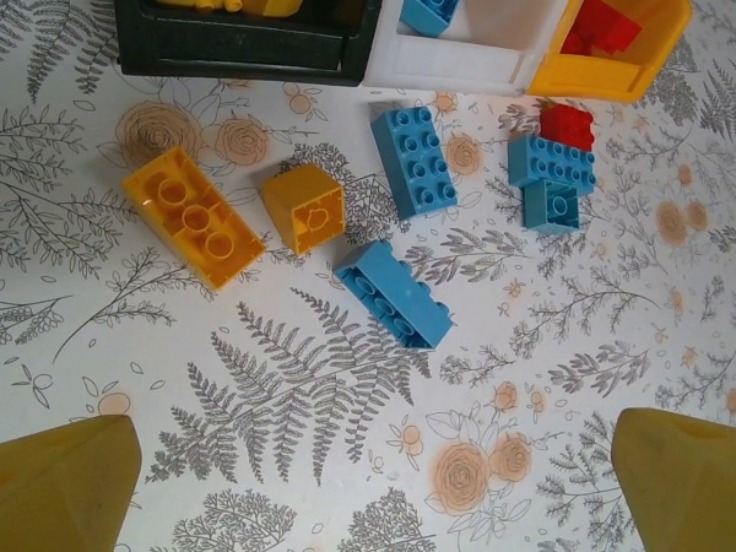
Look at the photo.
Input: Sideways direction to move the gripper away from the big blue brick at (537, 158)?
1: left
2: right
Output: 1: left
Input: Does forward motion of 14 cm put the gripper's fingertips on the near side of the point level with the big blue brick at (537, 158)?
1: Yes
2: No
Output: 1: Yes
